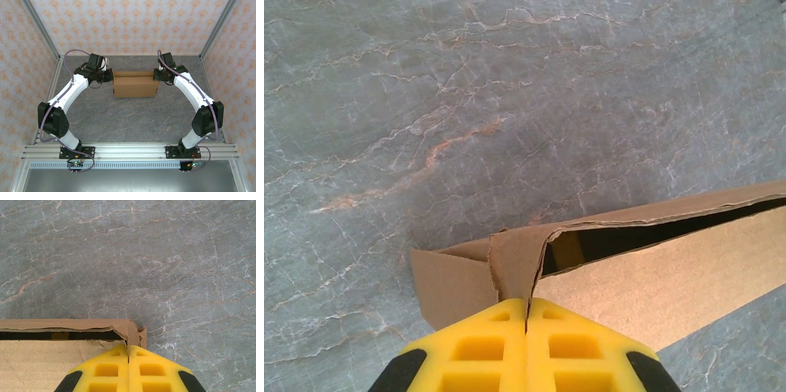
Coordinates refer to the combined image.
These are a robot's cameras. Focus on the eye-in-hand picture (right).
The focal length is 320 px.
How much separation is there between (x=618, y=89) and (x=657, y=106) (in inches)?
2.59

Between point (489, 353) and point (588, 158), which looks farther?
point (588, 158)

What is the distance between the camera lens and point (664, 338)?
152 mm

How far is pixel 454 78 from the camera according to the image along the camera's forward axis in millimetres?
294

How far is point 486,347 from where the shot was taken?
7.2 cm

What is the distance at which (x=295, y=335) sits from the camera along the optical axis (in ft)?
0.737

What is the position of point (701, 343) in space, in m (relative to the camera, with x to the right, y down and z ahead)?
(0.229, 0.187, 0.403)

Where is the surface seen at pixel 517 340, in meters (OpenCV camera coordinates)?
(-0.001, 0.030, 0.068)

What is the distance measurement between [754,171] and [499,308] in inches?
21.88

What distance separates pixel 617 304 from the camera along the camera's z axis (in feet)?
0.444

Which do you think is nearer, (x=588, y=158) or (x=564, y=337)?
(x=564, y=337)

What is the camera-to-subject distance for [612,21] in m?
0.391

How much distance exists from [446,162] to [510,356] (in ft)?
0.783

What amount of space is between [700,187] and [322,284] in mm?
443

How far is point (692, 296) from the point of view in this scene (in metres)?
0.163

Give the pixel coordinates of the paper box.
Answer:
(516, 257)

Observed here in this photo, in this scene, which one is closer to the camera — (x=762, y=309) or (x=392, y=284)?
(x=392, y=284)

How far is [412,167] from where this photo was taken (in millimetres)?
270
